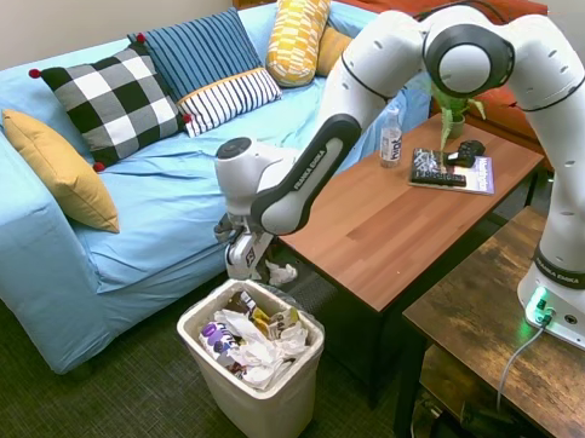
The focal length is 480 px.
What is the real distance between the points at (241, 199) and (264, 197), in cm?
10.0
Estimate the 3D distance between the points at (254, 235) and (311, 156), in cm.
26.5
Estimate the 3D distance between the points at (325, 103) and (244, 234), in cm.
32.6
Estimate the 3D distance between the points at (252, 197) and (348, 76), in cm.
29.9
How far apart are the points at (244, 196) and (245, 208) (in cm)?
3.1
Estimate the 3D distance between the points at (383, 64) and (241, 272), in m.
0.476
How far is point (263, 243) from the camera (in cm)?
98.9
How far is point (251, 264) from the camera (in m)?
0.946
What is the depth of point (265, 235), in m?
0.996
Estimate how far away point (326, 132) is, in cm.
75.8
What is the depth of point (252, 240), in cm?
94.0
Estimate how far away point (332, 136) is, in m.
0.760
